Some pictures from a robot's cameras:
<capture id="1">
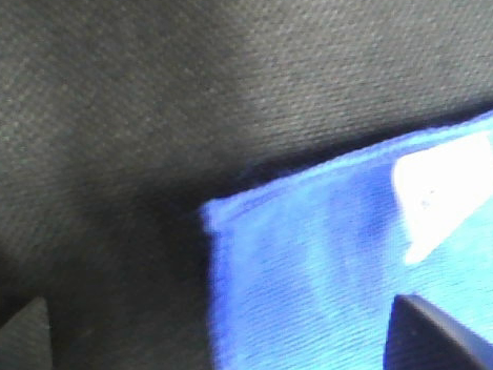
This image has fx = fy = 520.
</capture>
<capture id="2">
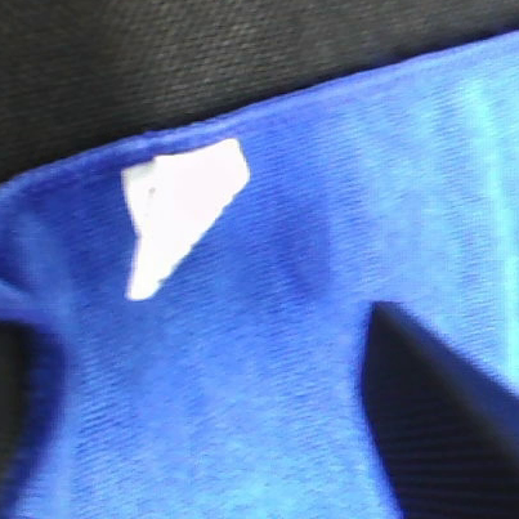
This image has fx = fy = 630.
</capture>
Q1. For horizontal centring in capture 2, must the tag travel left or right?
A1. right

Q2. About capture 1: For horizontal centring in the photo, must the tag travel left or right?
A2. left

